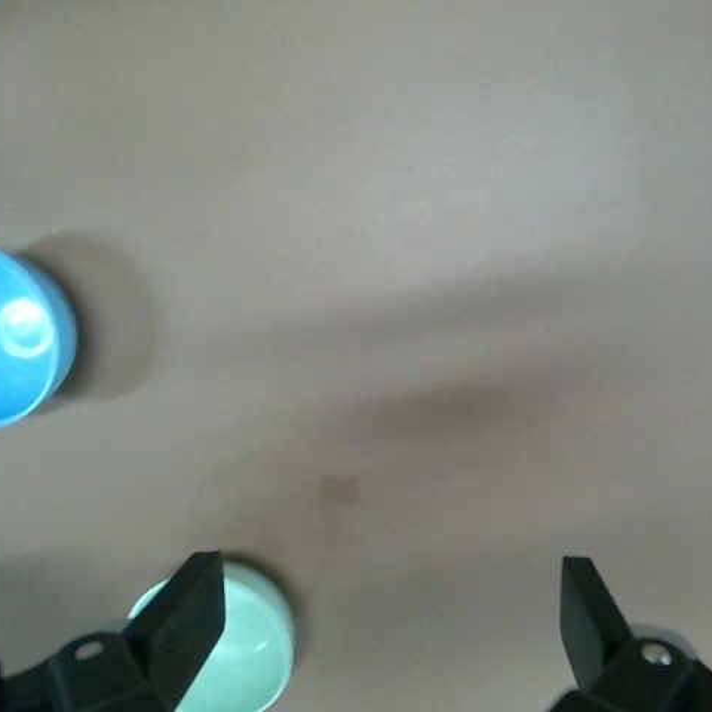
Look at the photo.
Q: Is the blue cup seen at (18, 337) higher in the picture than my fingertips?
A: Yes.
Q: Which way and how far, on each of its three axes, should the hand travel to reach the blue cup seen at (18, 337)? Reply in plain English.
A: 31.8 centimeters to the left, 4.3 centimeters up and 29.8 centimeters forward from the fingertips.
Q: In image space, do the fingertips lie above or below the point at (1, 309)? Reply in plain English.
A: The fingertips appear below the point at (1, 309) in the picture.
